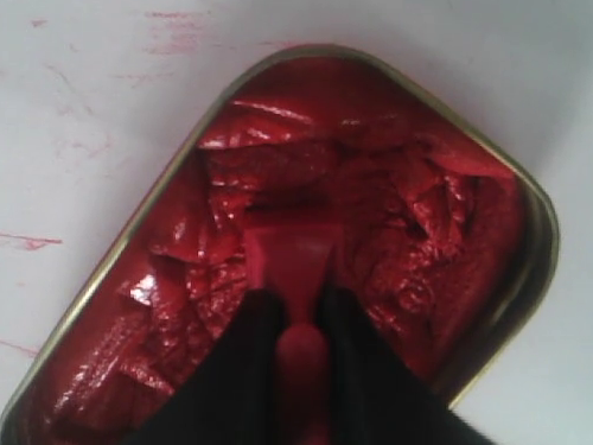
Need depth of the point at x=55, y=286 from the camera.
Roughly 15.5 centimeters.

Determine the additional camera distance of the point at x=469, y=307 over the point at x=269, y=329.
Roughly 3.5 centimeters.

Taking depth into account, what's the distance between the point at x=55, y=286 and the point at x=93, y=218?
Roughly 2.2 centimeters.

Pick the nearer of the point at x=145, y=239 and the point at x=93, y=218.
The point at x=145, y=239.

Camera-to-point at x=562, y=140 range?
Roughly 14.8 centimeters.

